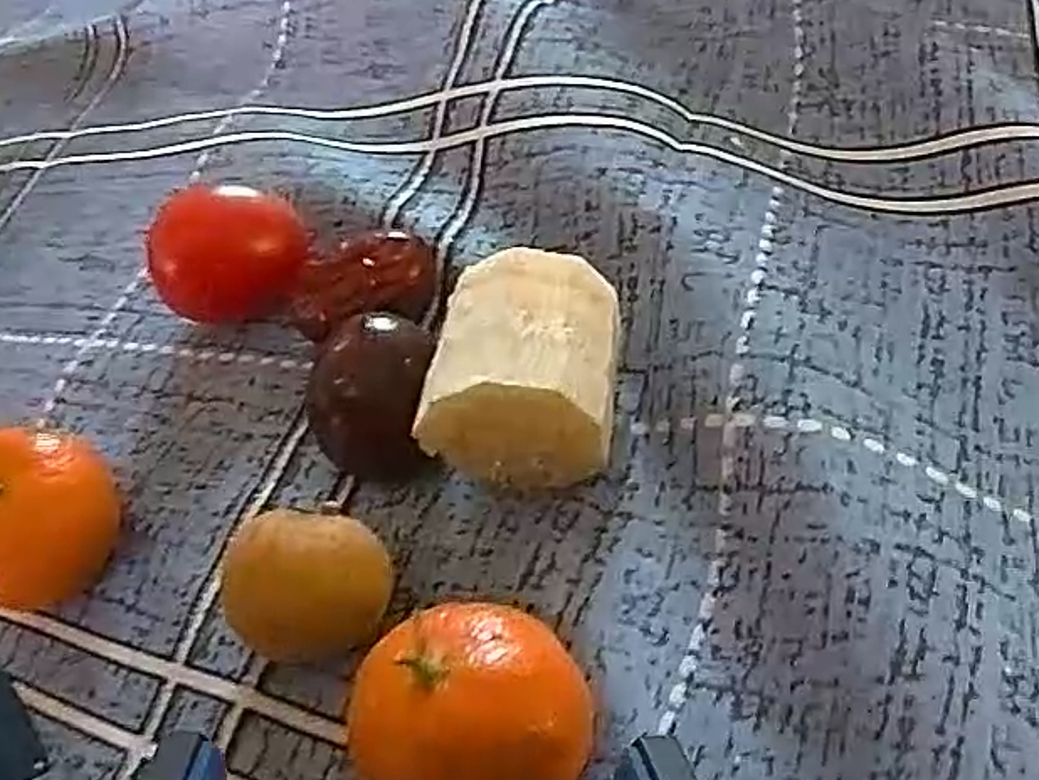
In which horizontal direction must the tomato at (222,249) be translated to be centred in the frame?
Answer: right
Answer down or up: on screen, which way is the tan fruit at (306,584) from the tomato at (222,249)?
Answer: down
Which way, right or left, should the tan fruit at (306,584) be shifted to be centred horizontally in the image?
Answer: right
